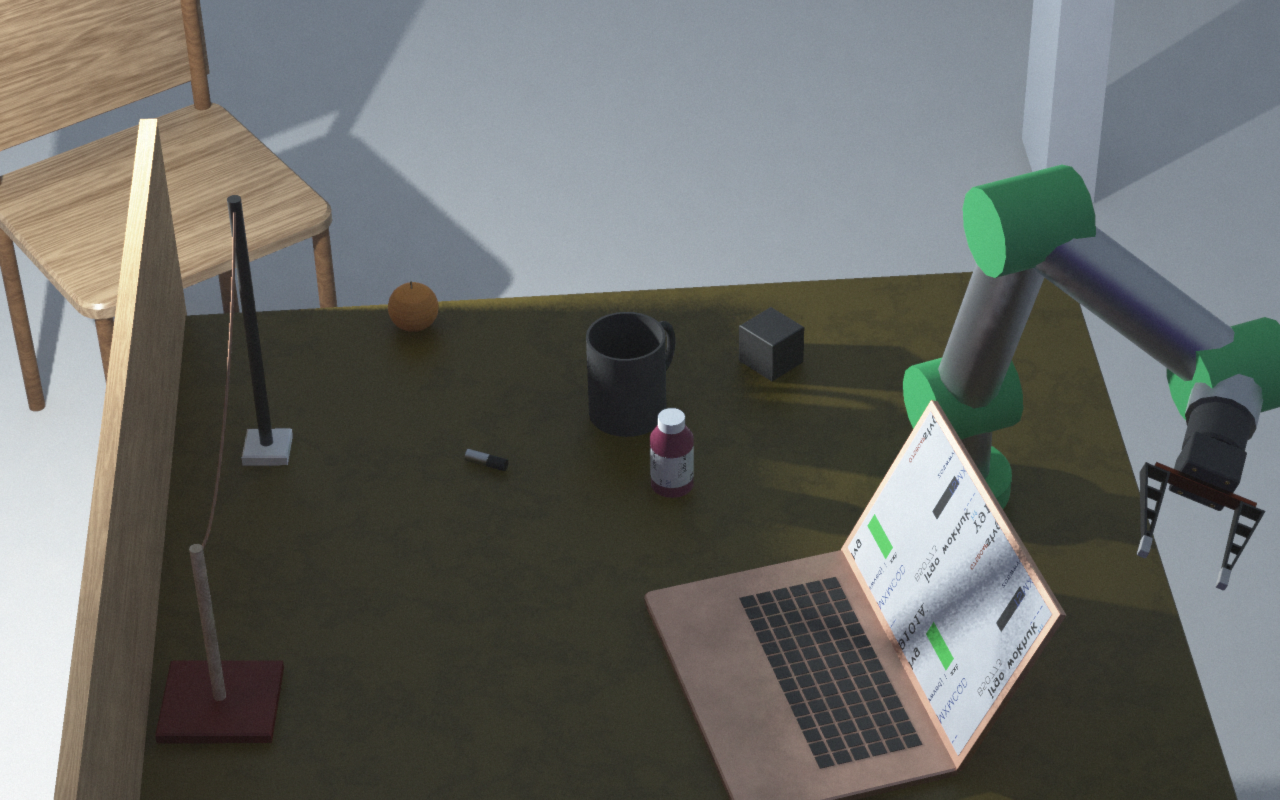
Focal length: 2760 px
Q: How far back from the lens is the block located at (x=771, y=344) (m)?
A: 3.27 metres or so.
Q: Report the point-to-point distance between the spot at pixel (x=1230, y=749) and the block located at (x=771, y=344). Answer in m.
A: About 1.20 metres, straight-line.
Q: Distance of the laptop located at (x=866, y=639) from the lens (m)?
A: It's 2.94 metres away.
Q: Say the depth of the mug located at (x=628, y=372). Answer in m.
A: The depth is 3.17 metres.
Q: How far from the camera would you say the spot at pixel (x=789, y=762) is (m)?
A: That's 2.81 metres.
